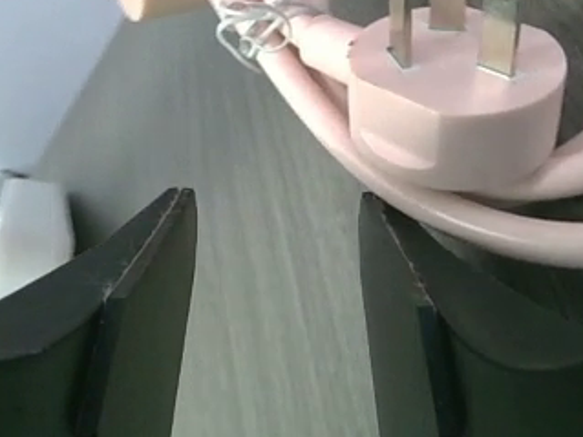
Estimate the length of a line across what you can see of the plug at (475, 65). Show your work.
Physical size ~ 3.3 cm
Endpoints: (352, 47), (565, 78)
Size in the image = sqrt((565 - 352)**2 + (78 - 47)**2) = 215 px
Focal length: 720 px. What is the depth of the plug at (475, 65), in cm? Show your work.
Depth = focal length * physical size / size in the image = 720 * 3.3 / 215 = 11.1 cm
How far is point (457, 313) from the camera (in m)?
0.081
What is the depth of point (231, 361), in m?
0.202
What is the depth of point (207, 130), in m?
0.265
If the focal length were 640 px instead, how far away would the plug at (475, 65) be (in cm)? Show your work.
Depth = focal length * physical size / size in the image = 640 * 3.3 / 215 = 9.8 cm
